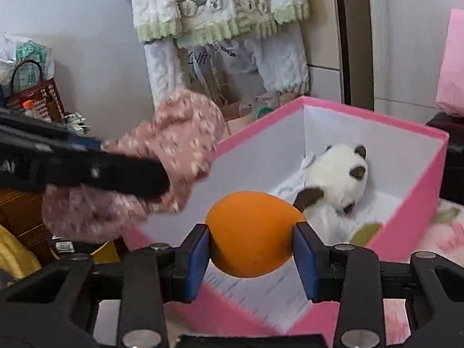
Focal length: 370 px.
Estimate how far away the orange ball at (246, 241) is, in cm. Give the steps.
Real size ≈ 3.3 cm
Edge pixels: (234, 275), (265, 193)
Apparent size = √((265 - 234)² + (275 - 193)²) = 88 px
Depth = focal length × real size / apparent size = 370 × 3.3 / 88 = 13.9 cm
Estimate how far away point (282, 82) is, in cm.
132.4
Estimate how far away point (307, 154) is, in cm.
51.7
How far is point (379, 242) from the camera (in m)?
0.251
